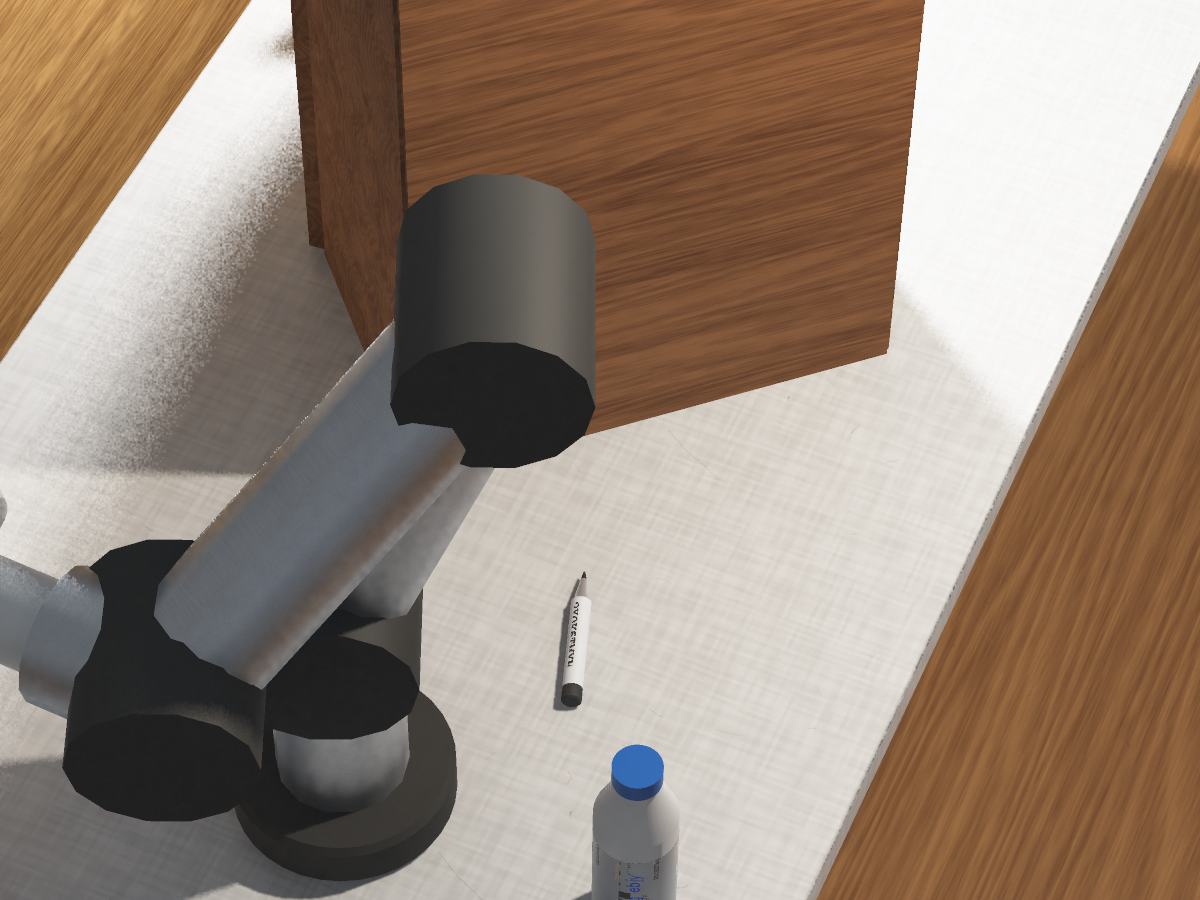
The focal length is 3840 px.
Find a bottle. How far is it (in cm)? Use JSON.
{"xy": [635, 830], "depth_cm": 220.8}
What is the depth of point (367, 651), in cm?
215.5
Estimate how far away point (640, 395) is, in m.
2.529
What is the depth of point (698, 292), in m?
2.467
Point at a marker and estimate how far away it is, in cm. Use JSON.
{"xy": [576, 646], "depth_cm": 242.1}
